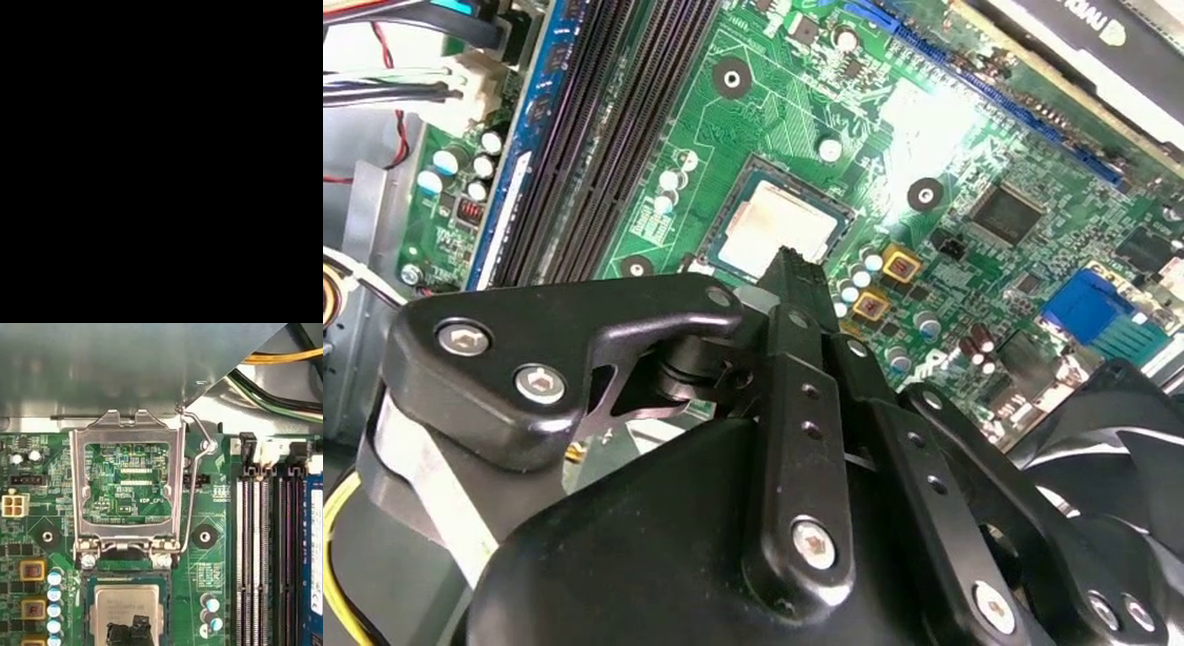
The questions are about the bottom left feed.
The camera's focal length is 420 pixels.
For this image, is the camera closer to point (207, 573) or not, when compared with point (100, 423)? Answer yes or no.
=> No.
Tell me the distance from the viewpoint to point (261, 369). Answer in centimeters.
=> 22 cm.
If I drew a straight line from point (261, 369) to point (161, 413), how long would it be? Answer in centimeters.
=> 6 cm.
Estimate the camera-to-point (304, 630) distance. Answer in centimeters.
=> 20 cm.
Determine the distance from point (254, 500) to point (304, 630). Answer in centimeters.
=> 6 cm.
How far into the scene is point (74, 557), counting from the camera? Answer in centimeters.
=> 19 cm.
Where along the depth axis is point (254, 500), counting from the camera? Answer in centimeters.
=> 20 cm.
